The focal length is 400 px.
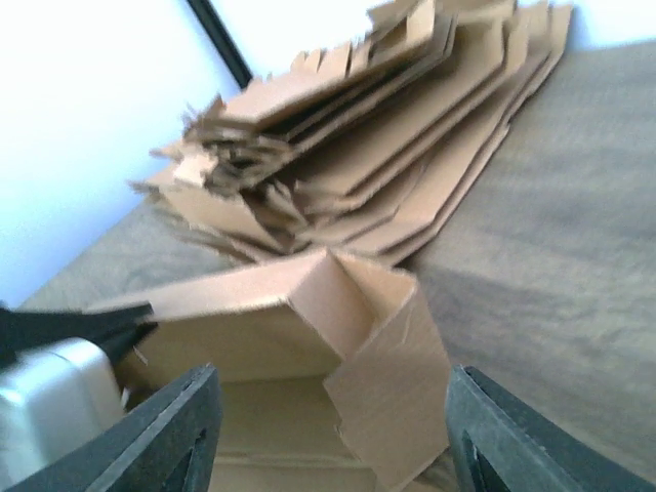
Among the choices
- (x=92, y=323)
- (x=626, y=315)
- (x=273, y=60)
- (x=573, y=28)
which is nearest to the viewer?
(x=92, y=323)

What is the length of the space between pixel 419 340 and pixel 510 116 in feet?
0.915

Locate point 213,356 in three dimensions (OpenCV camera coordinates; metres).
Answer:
(-0.074, 0.073, 0.262)

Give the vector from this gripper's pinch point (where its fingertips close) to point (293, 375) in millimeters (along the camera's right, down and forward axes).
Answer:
(-23, 51, 166)

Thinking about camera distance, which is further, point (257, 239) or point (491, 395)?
point (257, 239)

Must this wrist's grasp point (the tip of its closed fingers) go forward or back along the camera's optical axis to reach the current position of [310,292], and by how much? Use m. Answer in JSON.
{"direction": "forward", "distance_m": 0.068}

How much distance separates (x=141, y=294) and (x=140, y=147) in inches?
22.63

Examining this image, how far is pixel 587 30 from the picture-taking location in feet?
1.321

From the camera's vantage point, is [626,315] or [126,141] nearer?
[626,315]

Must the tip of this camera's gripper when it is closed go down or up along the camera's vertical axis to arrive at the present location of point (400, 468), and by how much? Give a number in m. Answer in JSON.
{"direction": "down", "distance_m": 0.064}

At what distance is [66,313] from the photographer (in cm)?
15.4

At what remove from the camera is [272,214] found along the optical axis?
37.6 cm

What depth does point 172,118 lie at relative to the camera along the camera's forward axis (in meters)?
0.750

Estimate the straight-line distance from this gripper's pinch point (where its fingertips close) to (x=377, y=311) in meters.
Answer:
0.096

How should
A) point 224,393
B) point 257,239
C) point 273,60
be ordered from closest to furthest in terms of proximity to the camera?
point 224,393 → point 257,239 → point 273,60

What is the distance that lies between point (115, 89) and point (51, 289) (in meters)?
0.348

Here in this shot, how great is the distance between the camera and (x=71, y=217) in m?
0.667

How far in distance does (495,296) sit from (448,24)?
0.282 meters

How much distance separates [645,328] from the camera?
0.609ft

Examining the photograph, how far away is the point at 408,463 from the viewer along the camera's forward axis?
17.7 centimetres

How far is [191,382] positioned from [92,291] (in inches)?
19.91

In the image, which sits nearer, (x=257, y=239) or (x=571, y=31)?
(x=257, y=239)

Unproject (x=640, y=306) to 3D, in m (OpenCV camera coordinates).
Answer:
(0.154, 0.030, 0.194)

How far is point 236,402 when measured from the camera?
267 millimetres

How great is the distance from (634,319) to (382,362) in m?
0.136

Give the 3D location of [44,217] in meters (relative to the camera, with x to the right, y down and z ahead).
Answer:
(-0.456, -0.046, 0.641)

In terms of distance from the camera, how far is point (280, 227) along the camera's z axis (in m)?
0.360
